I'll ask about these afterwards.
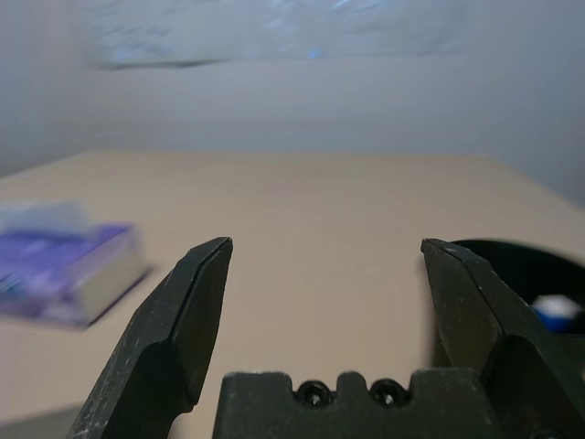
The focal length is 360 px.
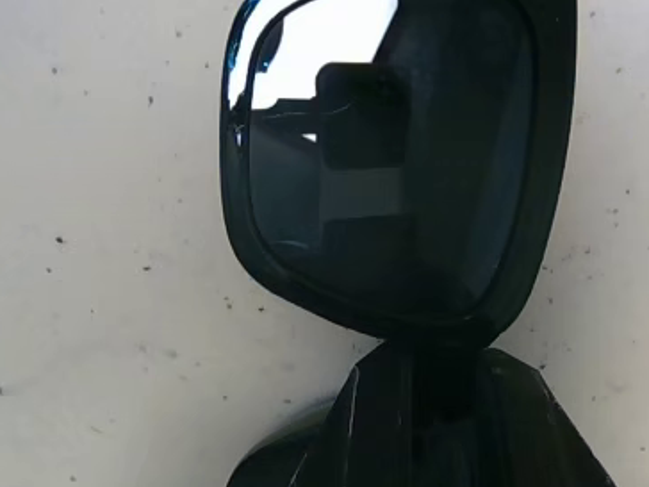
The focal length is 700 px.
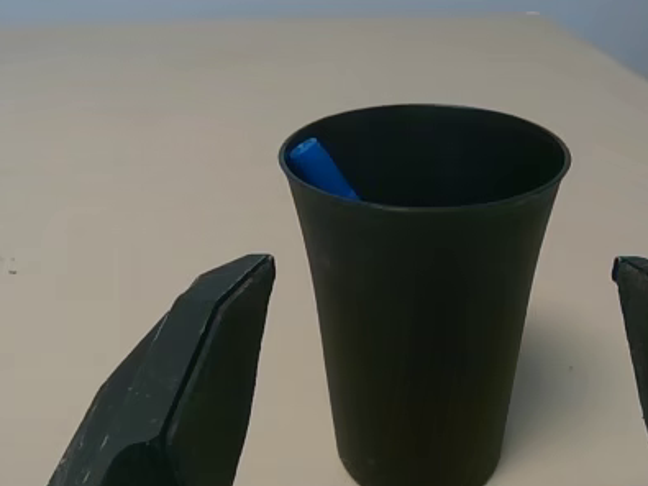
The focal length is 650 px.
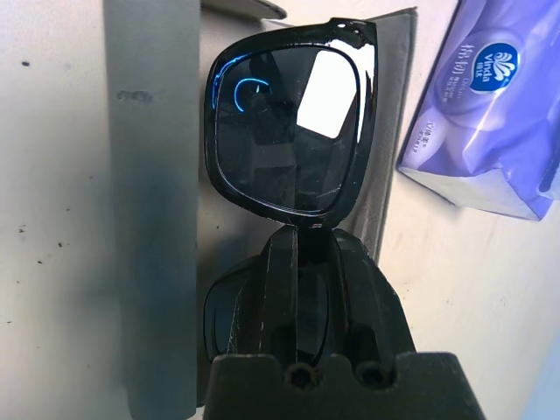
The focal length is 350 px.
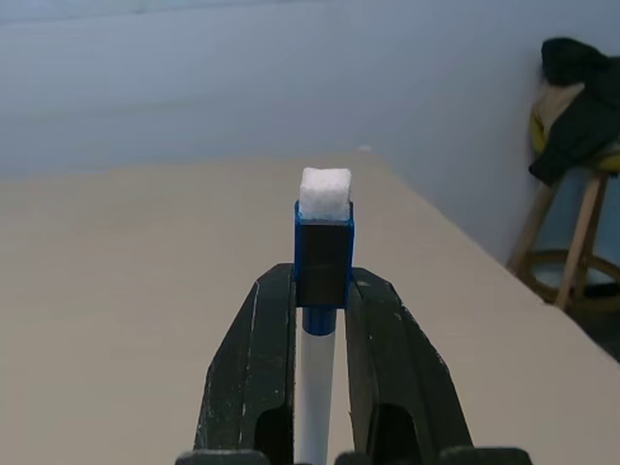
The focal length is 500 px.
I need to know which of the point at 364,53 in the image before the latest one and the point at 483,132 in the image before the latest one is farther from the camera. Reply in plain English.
Between the point at 364,53 in the image before the latest one and the point at 483,132 in the image before the latest one, the greater distance from the camera belongs to the point at 483,132 in the image before the latest one.
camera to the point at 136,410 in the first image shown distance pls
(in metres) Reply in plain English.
The depth of the point at 136,410 in the first image shown is 0.067m.
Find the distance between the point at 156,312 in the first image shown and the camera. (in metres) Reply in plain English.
The picture puts the point at 156,312 in the first image shown at a depth of 0.082m.
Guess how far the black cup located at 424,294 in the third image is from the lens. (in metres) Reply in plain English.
The distance from the camera to the black cup located at 424,294 in the third image comes out to 0.167m.
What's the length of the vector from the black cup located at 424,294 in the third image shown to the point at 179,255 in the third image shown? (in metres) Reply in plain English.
The distance from the black cup located at 424,294 in the third image shown to the point at 179,255 in the third image shown is 0.230m.
